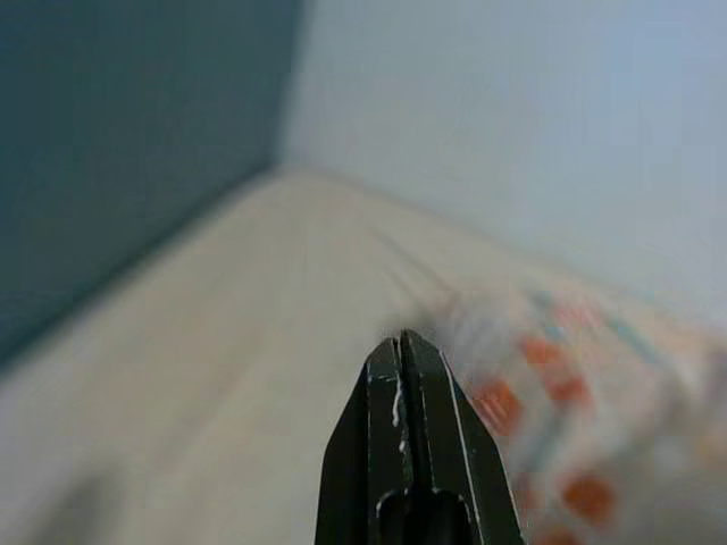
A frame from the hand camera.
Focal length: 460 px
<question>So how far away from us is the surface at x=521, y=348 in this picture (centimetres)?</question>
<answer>The depth is 35.8 centimetres.</answer>
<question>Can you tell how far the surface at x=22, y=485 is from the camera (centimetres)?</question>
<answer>Around 24.4 centimetres.</answer>
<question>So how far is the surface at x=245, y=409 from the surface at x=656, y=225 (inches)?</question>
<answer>Roughly 30.1 inches.</answer>
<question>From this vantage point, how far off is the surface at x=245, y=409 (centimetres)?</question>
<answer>Its depth is about 34.0 centimetres.</answer>
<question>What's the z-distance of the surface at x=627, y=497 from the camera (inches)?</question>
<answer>I'd say 10.3 inches.</answer>
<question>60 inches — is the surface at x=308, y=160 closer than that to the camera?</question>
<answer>Yes</answer>
